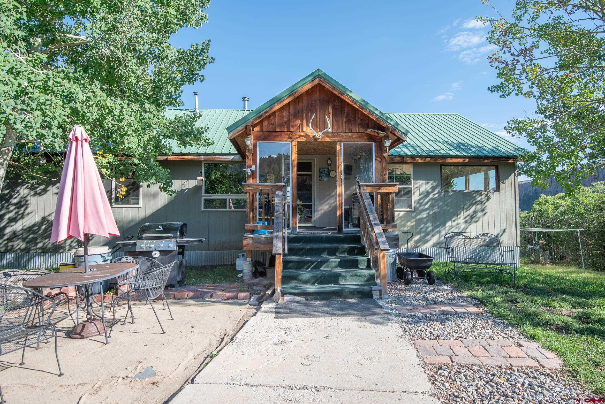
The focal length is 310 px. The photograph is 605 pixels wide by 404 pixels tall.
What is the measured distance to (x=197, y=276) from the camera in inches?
298

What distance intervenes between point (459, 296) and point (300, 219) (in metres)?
5.28

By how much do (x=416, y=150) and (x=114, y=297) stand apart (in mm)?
8494

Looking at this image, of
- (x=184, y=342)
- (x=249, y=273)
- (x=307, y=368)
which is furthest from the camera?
(x=249, y=273)

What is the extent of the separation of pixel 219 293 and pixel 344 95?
16.0 ft

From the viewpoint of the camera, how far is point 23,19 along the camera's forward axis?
6.19 meters

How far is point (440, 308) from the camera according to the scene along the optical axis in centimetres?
478

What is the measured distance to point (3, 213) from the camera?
29.6 feet

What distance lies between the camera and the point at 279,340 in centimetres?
360

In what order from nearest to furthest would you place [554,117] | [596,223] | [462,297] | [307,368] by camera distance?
[307,368] → [462,297] → [554,117] → [596,223]

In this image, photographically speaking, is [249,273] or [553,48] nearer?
[249,273]

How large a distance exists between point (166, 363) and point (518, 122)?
9.76 meters

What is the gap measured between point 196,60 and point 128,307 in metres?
5.75

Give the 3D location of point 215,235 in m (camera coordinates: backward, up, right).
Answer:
(-9.33, -1.00, -2.56)

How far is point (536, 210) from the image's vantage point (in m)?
13.6

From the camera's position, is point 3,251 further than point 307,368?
Yes

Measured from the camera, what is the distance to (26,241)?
9.03 m

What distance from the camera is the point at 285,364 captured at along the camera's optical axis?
3029mm

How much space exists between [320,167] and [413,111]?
6.16m

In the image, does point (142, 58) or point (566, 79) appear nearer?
point (142, 58)

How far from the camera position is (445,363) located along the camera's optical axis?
300 cm

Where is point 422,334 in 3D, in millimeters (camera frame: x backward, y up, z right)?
(-3738, -1571, 1429)

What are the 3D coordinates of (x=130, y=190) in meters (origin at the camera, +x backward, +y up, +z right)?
(-9.30, 0.33, -5.08)
